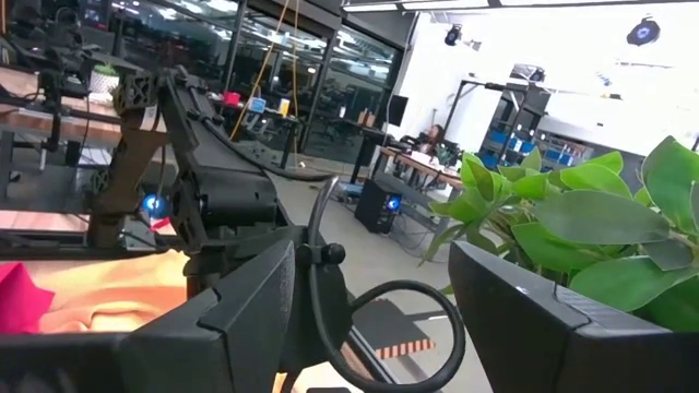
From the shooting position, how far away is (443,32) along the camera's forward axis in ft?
17.204

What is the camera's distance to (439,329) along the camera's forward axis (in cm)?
251.4

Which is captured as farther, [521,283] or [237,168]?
[237,168]

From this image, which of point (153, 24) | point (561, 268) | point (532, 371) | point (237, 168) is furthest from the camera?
point (153, 24)

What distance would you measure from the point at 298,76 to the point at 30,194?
361.3 cm

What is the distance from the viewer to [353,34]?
525.7 centimetres

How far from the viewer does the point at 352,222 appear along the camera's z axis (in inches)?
160.67

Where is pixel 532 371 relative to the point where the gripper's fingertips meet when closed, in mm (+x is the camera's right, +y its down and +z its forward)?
(26, 16, -40)

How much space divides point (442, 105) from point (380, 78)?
1061mm

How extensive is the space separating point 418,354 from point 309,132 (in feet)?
12.692

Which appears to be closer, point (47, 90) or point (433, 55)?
point (47, 90)

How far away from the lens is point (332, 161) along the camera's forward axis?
5704 millimetres

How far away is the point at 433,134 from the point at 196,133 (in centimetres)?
455.6

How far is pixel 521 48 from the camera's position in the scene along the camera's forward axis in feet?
16.281

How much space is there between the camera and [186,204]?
9.27 inches

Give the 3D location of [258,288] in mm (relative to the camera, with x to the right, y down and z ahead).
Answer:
(-18, 19, 73)

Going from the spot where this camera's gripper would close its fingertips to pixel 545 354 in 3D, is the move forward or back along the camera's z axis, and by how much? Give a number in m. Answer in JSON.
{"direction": "back", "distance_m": 0.044}

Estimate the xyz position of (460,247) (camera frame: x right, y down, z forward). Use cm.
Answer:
(3.2, 1.5, 10.1)

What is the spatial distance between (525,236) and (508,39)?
18.926 ft

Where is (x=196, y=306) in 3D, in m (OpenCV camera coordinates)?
(-0.028, 0.021, 0.066)

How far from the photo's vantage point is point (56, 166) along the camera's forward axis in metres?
2.355

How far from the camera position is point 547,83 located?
485.1cm

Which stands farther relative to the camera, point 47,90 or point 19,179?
point 19,179

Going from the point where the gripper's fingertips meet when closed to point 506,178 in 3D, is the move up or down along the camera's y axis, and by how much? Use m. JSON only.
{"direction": "up", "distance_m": 0.030}

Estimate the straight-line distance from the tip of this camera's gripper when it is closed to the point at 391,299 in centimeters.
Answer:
272.2

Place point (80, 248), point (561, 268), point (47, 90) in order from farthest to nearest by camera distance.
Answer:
point (47, 90) → point (80, 248) → point (561, 268)

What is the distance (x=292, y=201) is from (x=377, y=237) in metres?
1.064
